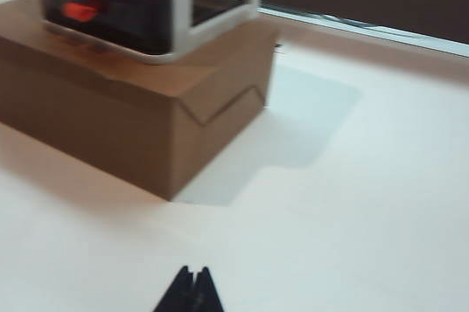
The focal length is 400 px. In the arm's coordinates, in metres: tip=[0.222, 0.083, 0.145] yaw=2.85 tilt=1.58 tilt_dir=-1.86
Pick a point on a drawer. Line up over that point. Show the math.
Drawer: at (134, 21)
Going straight down, the gripper lands: below the image
Gap right in the image ≈ -0.064 m
Gap up in the image ≈ 0.215 m
Image right, in the arm's axes = (cos(yaw), sin(yaw)) = (cos(2.85), sin(2.85)) = (-0.958, 0.287)
Image up, in the arm's axes = (-sin(yaw), cos(yaw)) = (-0.287, -0.958)
Move = gap right × image right + gap up × image up = -0.064 × (-0.958, 0.287) + 0.215 × (-0.287, -0.958) = (0.000, -0.224) m
Goal = tip + move = (0.222, 0.083) + (0.000, -0.224) = (0.222, -0.141) m
Distance to move = √(0.000² + (-0.224)²) = 0.224 m
Already lined up (within 0.02 m)? 0.224 ≥ 0.02, so no
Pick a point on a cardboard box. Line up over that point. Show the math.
Cardboard box: at (147, 123)
Going straight down, the gripper lands: below the image
Gap right in the image ≈ -0.046 m
Gap up in the image ≈ 0.172 m
Image right, in the arm's axes = (cos(yaw), sin(yaw)) = (cos(2.85), sin(2.85)) = (-0.958, 0.287)
Image up, in the arm's axes = (-sin(yaw), cos(yaw)) = (-0.287, -0.958)
Move = gap right × image right + gap up × image up = -0.046 × (-0.958, 0.287) + 0.172 × (-0.287, -0.958) = (-0.005, -0.178) m
Goal = tip + move = (0.222, 0.083) + (-0.005, -0.178) = (0.217, -0.095) m
Distance to move = √((-0.005)² + (-0.178)²) = 0.178 m
Already lined up (within 0.02 m)? 0.178 ≥ 0.02, so no
